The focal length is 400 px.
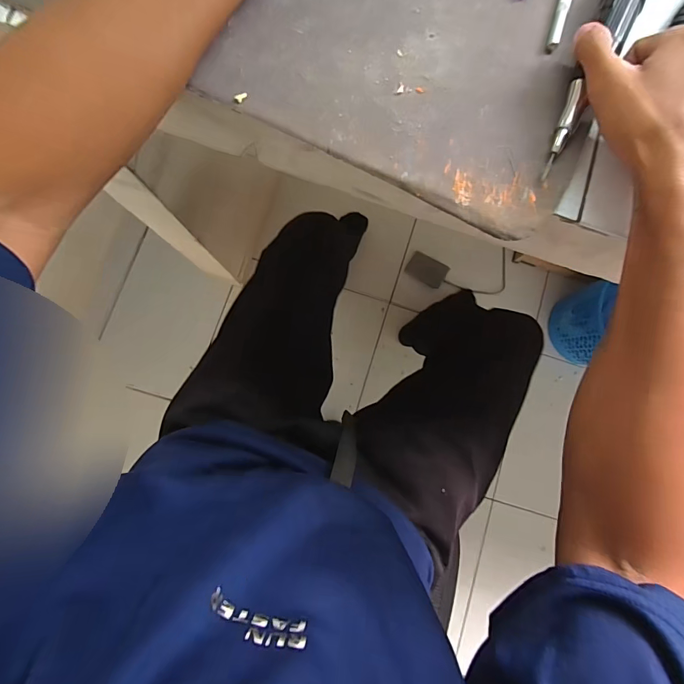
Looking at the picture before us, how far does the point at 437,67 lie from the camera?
26.5 cm

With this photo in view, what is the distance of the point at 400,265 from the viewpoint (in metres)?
1.035

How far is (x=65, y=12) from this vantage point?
205 mm

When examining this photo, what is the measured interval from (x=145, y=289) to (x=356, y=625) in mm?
995

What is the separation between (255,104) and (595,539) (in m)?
0.357

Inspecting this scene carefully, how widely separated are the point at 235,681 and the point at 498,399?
441 millimetres

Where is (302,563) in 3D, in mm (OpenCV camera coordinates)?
(-27, 160, 307)

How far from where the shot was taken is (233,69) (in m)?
0.260

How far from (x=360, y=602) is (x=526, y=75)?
0.392 metres

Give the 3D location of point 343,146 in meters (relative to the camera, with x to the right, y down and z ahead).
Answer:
(0.002, -0.133, 0.262)

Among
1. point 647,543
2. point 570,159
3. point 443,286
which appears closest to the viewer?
point 647,543

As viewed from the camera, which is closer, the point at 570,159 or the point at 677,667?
the point at 677,667

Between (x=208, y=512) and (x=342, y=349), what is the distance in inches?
27.11

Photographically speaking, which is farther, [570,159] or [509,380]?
[509,380]

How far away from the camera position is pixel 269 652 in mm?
243

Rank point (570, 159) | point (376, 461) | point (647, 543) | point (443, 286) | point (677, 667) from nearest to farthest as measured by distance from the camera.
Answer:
point (677, 667) → point (647, 543) → point (570, 159) → point (376, 461) → point (443, 286)

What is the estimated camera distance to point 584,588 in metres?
0.236

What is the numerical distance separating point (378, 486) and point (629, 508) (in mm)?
301

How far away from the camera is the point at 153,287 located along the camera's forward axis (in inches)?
42.34

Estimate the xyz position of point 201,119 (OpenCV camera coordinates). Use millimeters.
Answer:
(-105, -171, 302)

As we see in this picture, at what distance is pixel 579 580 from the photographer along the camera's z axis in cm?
24.0

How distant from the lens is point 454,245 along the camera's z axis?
101.4 centimetres

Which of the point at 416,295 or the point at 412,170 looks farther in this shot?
the point at 416,295
